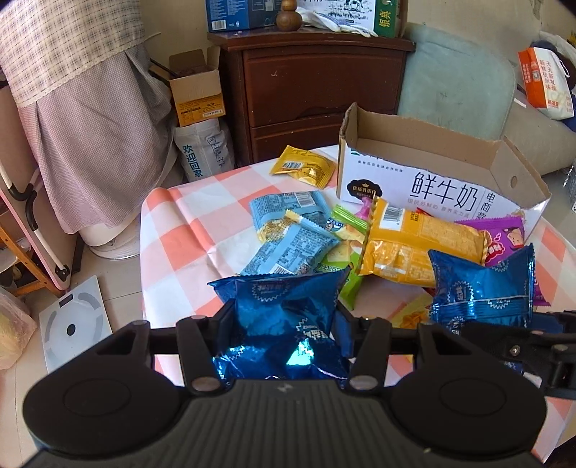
Operator: What's the range from the camera to the surface at (x=399, y=45), in m? A rough figure will do. Return JSON.
Robot: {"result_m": 0.49}
Operator: Quick one: depth of the surface at (x=87, y=91), in m? A rough figure will do. Return JSON.
Robot: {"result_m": 0.36}
Operator: How far away does the surface at (x=473, y=393) sit from the point where this was shot, in m? A rough figure will do. Return JSON.
Robot: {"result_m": 0.05}
Operator: What distance is the surface at (x=406, y=311) from the camera at, in m? A rough figure will do. Return JSON.
Robot: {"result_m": 0.22}
